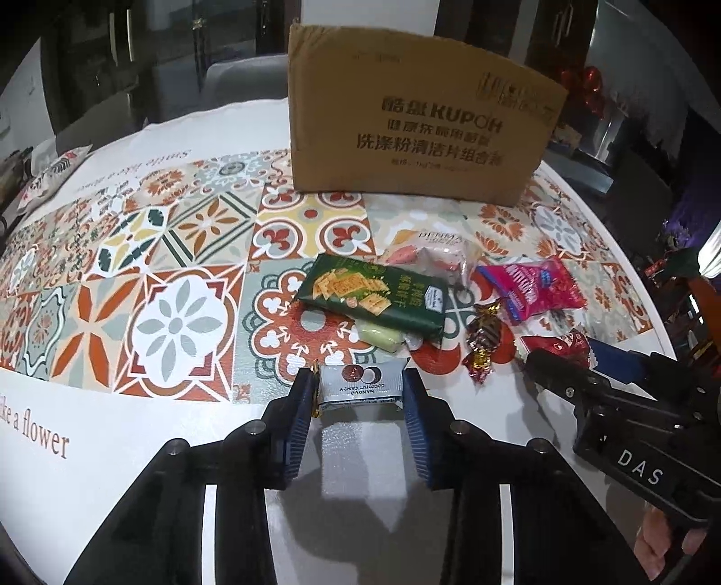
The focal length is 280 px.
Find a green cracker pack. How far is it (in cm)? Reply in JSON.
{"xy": [394, 297], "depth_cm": 15.0}
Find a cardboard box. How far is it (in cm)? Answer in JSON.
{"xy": [391, 110], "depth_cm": 16.6}
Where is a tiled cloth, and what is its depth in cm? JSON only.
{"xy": [161, 287], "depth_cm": 16.4}
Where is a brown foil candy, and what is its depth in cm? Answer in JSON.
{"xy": [484, 330], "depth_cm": 14.6}
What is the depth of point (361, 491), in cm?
11.0
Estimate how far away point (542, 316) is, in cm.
17.6
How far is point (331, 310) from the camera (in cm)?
15.0
